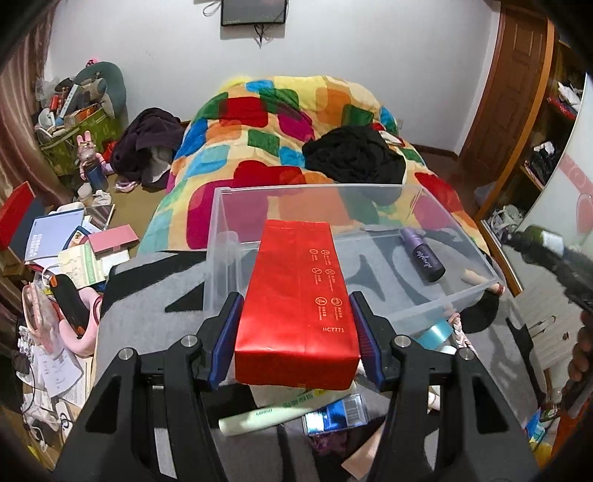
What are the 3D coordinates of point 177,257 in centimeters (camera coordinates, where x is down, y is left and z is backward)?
(2.2, 14.3, -24.7)

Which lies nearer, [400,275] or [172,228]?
[400,275]

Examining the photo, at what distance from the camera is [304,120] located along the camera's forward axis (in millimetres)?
718

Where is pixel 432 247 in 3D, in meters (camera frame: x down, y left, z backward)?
(0.011, -0.173, -0.254)

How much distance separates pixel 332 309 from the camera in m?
0.103

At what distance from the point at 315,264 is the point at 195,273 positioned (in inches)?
6.12

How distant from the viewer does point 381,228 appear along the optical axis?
29.8cm

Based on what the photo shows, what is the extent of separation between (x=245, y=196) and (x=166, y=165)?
2.248 feet

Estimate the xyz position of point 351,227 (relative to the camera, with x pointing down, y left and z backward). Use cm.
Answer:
(-1.5, -7.0, -28.6)

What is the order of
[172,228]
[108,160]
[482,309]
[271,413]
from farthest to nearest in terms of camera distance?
1. [108,160]
2. [172,228]
3. [482,309]
4. [271,413]

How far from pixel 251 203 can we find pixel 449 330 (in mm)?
233

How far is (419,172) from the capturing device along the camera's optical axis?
25.06 inches

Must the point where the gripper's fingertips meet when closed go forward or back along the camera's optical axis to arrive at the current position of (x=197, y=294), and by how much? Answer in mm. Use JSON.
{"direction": "forward", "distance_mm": 72}

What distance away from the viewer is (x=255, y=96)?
2.130 feet

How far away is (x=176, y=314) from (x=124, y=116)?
5.865 ft

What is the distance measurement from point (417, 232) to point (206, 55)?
1.618 m

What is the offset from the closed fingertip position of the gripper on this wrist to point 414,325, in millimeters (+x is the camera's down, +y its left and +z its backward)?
(37, -99, -32)

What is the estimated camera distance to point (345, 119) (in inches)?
29.44

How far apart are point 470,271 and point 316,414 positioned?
20.7 centimetres

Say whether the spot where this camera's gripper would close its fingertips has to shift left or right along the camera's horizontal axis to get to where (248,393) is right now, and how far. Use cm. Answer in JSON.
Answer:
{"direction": "left", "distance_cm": 3.8}

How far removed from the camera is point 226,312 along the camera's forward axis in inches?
3.64

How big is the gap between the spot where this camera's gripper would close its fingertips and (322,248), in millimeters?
37

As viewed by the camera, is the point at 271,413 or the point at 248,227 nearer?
the point at 271,413

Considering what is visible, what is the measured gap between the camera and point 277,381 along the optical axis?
0.280 ft

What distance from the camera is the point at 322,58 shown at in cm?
121.0

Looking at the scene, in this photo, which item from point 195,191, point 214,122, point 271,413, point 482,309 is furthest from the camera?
point 214,122

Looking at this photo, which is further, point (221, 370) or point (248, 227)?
point (248, 227)
